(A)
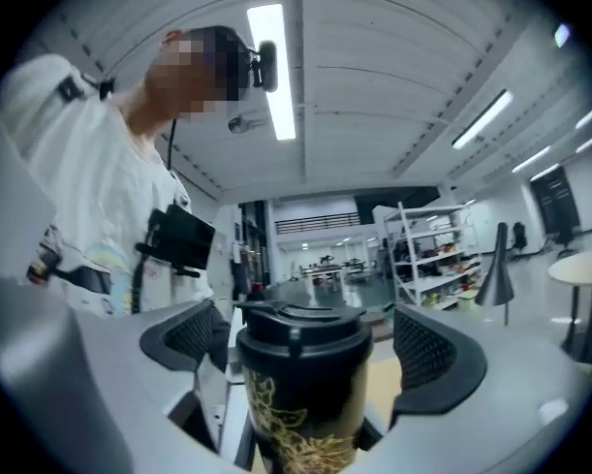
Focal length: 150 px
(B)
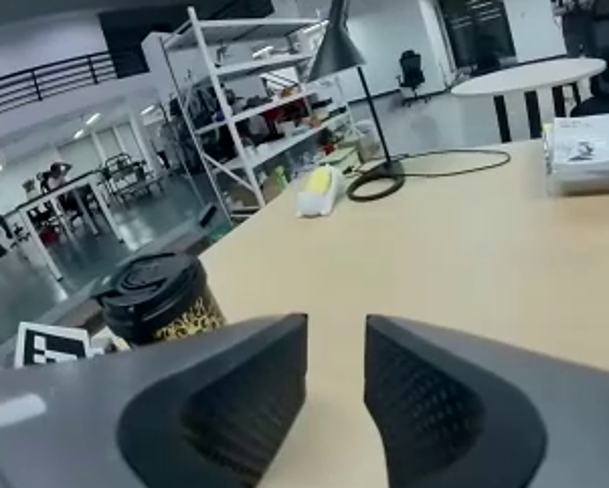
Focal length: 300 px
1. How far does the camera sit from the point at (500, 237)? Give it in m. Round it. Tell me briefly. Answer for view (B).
I'd say 0.4 m.
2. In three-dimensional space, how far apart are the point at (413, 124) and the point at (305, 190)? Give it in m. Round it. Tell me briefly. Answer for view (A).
I'd say 2.0 m.
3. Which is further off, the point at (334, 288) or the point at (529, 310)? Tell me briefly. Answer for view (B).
It's the point at (334, 288).
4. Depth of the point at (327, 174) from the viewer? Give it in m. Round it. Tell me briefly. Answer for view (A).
Close to 2.6 m.
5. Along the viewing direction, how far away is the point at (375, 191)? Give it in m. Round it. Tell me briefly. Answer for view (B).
I'd estimate 0.7 m.
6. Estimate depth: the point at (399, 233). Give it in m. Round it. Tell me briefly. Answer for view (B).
The point at (399, 233) sits about 0.5 m away.
